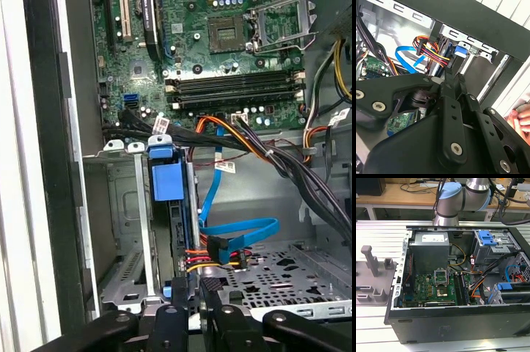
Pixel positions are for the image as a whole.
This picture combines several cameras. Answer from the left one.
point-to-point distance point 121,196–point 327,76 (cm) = 29
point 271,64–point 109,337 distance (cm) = 34
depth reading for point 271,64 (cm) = 35
